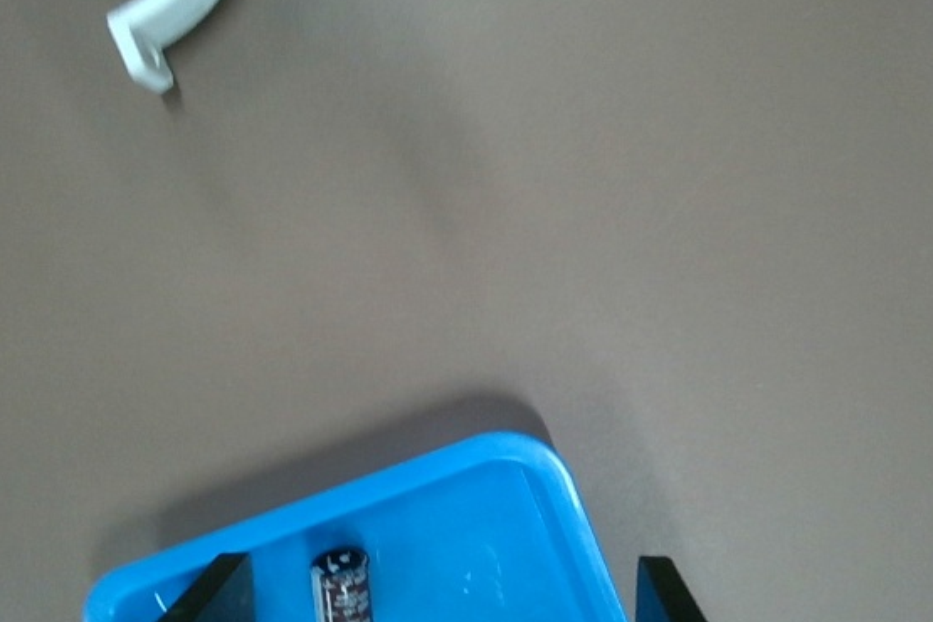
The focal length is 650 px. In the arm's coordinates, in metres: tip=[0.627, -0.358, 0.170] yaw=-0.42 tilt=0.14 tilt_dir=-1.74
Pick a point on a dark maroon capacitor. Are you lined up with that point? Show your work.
Dark maroon capacitor: pixel (340, 572)
Spot straight below the gripper: (453, 390)
Error right in the image ≈ -0.059 m
Error up in the image ≈ -0.087 m
Image right, in the arm's axes = (cos(yaw), sin(yaw)) = (cos(-0.42), sin(-0.42)) = (0.913, -0.408)
Image up, in the arm's axes = (-sin(yaw), cos(yaw)) = (0.408, 0.913)
Move = error right * image right + error up * image up = -0.059 * (0.913, -0.408) + (-0.087) * (0.408, 0.913) = (-0.089, -0.055) m
Goal = tip + move = (0.627, -0.358) + (-0.089, -0.055) = (0.538, -0.413) m
Length of the move = sqrt((-0.089)^2 + (-0.055)^2) = 0.105 m
Lined up (within 0.02 m)? 0.105 >= 0.02, so no
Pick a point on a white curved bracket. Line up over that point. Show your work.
White curved bracket: pixel (153, 19)
Spot straight below the gripper: (453, 390)
Error right in the image ≈ -0.122 m
Error up in the image ≈ 0.172 m
Image right, in the arm's axes = (cos(yaw), sin(yaw)) = (cos(-0.42), sin(-0.42)) = (0.913, -0.408)
Image up, in the arm's axes = (-sin(yaw), cos(yaw)) = (0.408, 0.913)
Move = error right * image right + error up * image up = -0.122 * (0.913, -0.408) + 0.172 * (0.408, 0.913) = (-0.041, 0.207) m
Goal = tip + move = (0.627, -0.358) + (-0.041, 0.207) = (0.586, -0.151) m
Length of the move = sqrt((-0.041)^2 + 0.207^2) = 0.211 m
Lined up before moving (within 0.02 m)? 0.211 >= 0.02, so no
